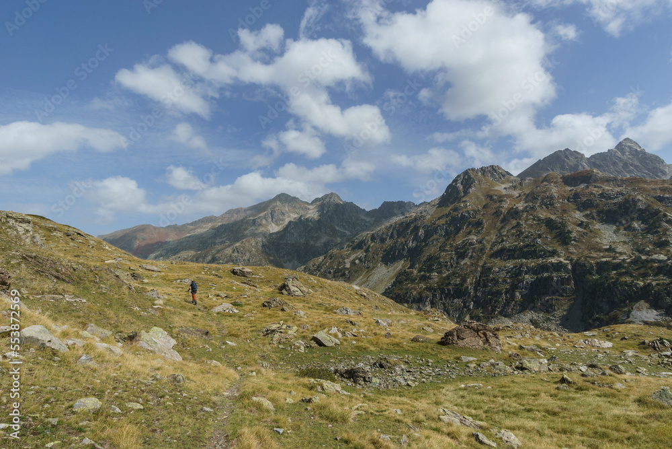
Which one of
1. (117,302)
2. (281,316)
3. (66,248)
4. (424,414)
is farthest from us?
(66,248)

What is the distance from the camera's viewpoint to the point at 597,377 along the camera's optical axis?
21484mm

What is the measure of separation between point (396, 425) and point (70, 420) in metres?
13.4

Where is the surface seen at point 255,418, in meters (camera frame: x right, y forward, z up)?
(-3.85, 13.02, -9.27)

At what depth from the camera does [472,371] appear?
80.1 feet

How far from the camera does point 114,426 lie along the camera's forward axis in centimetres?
902

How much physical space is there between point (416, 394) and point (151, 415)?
16.7 metres

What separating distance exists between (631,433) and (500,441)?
6.30 m

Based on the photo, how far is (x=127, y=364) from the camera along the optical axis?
550 inches

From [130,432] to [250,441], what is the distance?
4035 millimetres

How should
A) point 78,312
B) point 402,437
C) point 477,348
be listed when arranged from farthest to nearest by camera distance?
1. point 477,348
2. point 78,312
3. point 402,437

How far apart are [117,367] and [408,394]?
18145 mm

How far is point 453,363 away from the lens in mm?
25922

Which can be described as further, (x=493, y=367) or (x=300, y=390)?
(x=493, y=367)

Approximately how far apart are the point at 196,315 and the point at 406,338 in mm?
25118

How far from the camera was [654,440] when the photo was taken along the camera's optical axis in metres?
12.6

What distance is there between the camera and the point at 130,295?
27.5 meters

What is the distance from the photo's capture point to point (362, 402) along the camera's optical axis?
17.0 meters

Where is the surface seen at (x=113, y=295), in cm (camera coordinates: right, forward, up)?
(-2072, 2528, -656)

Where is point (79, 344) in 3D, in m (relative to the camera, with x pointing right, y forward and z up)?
(-13.33, 14.13, -6.22)

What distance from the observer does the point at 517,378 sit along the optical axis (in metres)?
22.4

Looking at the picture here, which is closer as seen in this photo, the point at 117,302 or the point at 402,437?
the point at 402,437
